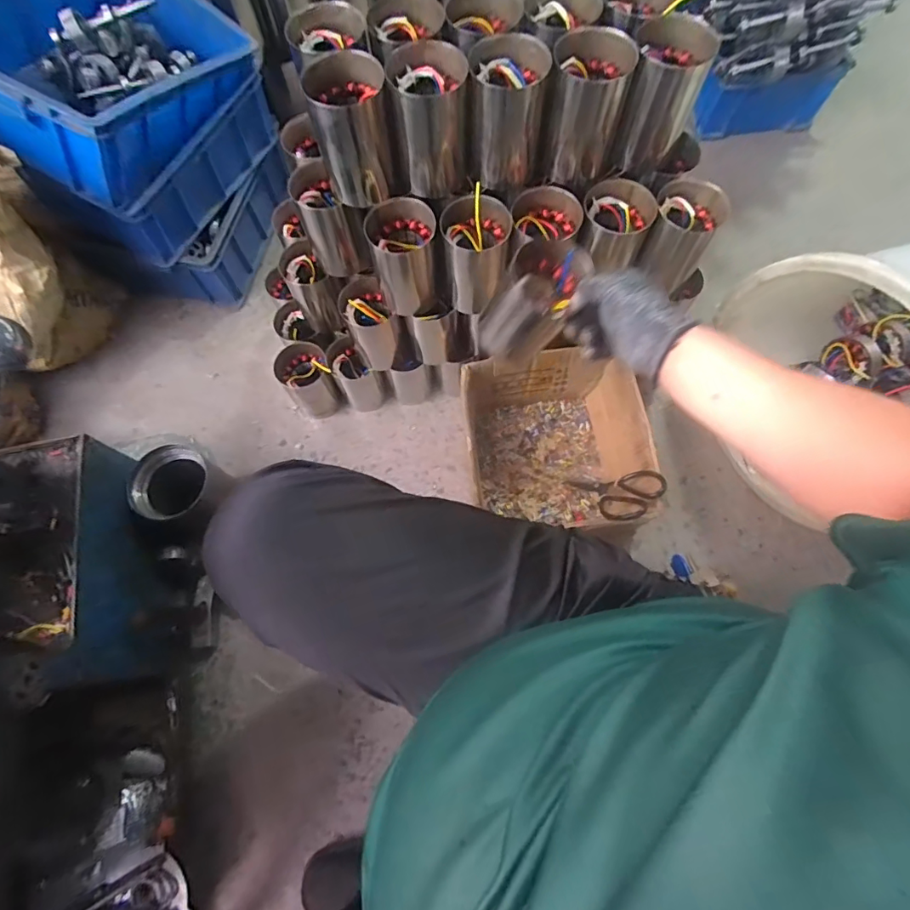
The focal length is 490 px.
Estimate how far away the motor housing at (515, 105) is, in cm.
61.2
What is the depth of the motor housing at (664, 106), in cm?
60.4
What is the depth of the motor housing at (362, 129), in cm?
60.2
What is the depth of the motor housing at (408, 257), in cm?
71.0
